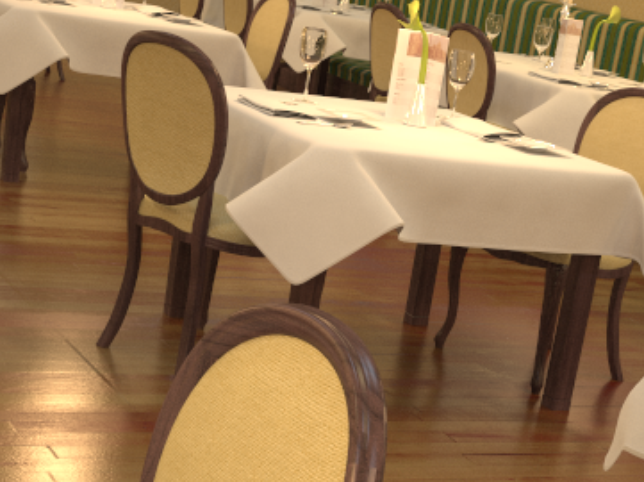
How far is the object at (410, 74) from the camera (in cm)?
495.9
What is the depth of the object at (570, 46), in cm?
813.1
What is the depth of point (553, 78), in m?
7.62
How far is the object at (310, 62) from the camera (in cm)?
499.3
